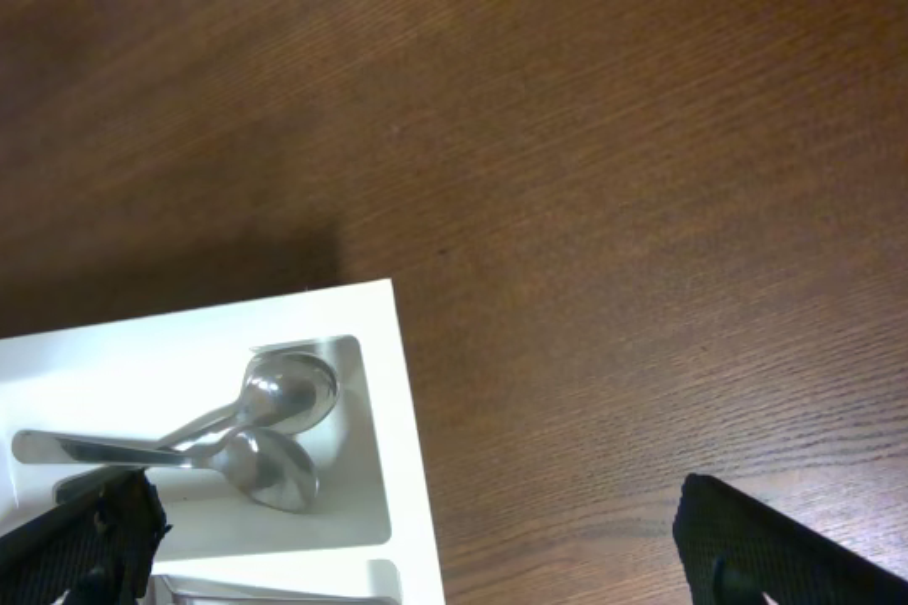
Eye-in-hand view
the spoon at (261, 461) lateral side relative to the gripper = left
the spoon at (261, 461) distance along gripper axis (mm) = 144
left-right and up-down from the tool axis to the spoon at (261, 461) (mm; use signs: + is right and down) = -77, 117
